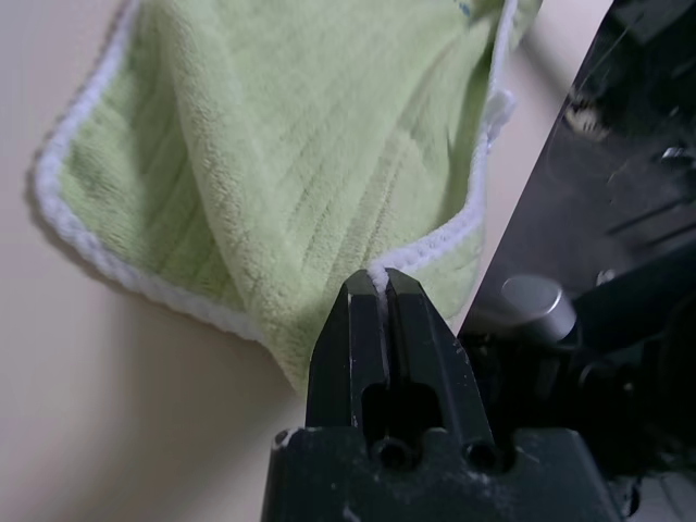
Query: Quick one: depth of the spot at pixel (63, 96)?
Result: That's 0.185 metres.
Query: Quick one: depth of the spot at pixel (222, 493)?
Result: That's 0.154 metres.
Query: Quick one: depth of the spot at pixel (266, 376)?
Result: That's 0.176 metres.
